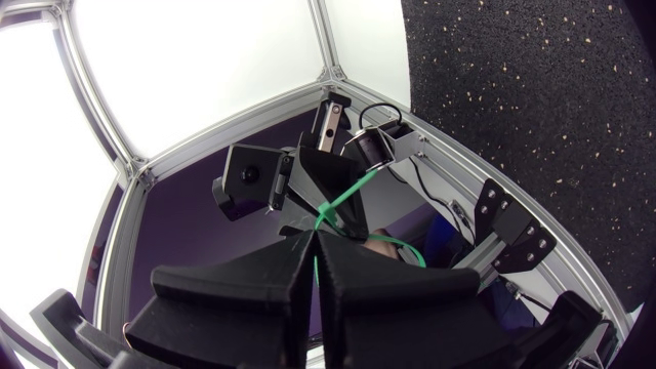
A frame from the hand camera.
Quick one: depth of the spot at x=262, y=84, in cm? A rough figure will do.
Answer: about 68 centimeters
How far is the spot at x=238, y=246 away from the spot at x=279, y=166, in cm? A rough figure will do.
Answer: about 166 centimeters
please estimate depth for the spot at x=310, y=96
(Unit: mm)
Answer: about 717 millimeters
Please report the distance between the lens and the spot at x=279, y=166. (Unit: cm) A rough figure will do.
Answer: about 19 centimeters
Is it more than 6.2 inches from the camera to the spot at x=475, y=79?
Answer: yep
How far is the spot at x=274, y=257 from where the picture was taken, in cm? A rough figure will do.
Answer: about 6 centimeters
